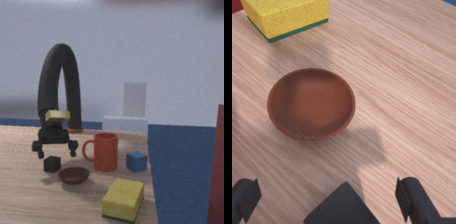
I'm trying to figure out how much farther back the bowl @ (311, 104) is than the cube @ (343, 221). Any idea? A rough figure will do.
It's 8 cm deeper.

Quick one: depth of the sponge @ (284, 8)? A rough figure will do.
The camera is 20 cm from the sponge @ (284, 8).

In terms of distance to the camera, which is greater: the surface at (371, 43) or the surface at (389, 83)?
The surface at (371, 43) is deeper.

Is the surface at (411, 52) in excess of 10 cm from the lens? (yes/no)
Yes

